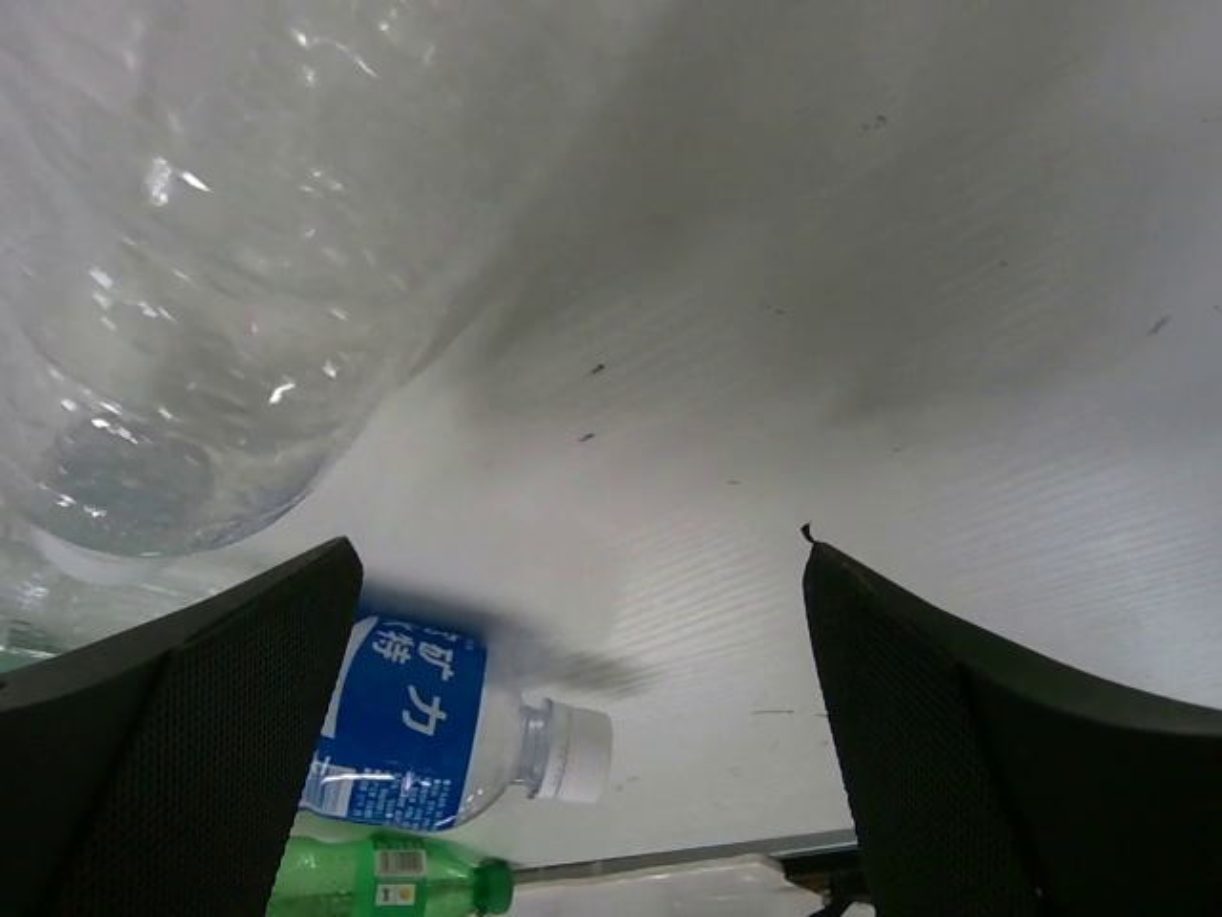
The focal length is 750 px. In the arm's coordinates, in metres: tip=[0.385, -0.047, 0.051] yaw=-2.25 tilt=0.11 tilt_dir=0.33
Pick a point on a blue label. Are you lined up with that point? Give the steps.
Blue label: pixel (430, 726)
Spot straight below the gripper: (601, 416)
Gap right in the image ~ -0.047 m
Gap up in the image ~ -0.096 m
Image right, in the arm's axes = (cos(yaw), sin(yaw)) = (cos(-2.25), sin(-2.25)) = (-0.628, -0.778)
Image up, in the arm's axes = (-sin(yaw), cos(yaw)) = (0.778, -0.628)
Move = gap right * image right + gap up * image up = -0.047 * (-0.628, -0.778) + (-0.096) * (0.778, -0.628) = (-0.045, 0.097) m
Goal = tip + move = (0.385, -0.047) + (-0.045, 0.097) = (0.340, 0.050) m
Distance to move = sqrt((-0.045)**2 + 0.097**2) = 0.107 m
Lined up (within 0.02 m)? 0.107 >= 0.02, so no
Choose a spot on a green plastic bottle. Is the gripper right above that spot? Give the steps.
Green plastic bottle: pixel (382, 879)
Spot straight below the gripper: (601, 416)
Gap right in the image ~ -0.130 m
Gap up in the image ~ -0.369 m
Image right, in the arm's axes = (cos(yaw), sin(yaw)) = (cos(-2.25), sin(-2.25)) = (-0.628, -0.778)
Image up, in the arm's axes = (-sin(yaw), cos(yaw)) = (0.778, -0.628)
Move = gap right * image right + gap up * image up = -0.130 * (-0.628, -0.778) + (-0.369) * (0.778, -0.628) = (-0.205, 0.333) m
Goal = tip + move = (0.385, -0.047) + (-0.205, 0.333) = (0.180, 0.286) m
Distance to move = sqrt((-0.205)**2 + 0.333**2) = 0.391 m
Lined up (within 0.02 m)? 0.391 >= 0.02, so no
